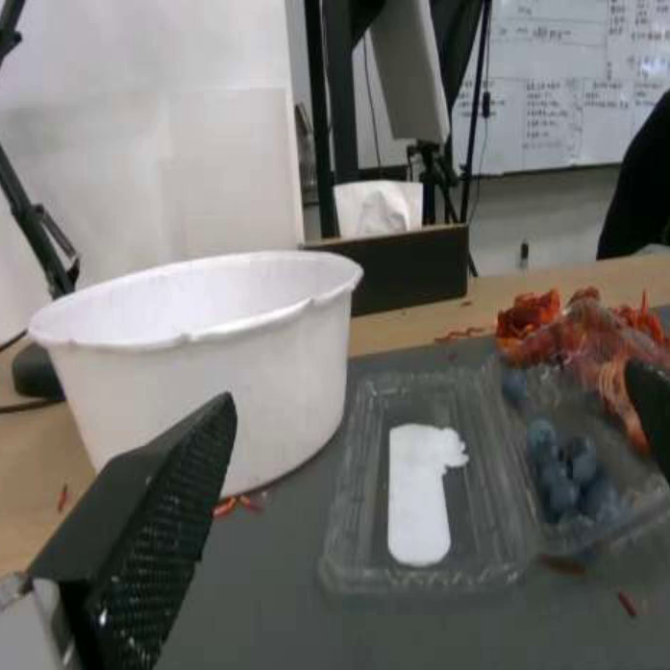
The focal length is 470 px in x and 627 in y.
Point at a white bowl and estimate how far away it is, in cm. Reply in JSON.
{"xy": [206, 337], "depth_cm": 25.1}
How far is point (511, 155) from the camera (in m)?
2.62
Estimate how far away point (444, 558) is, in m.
0.24
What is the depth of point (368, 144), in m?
2.48
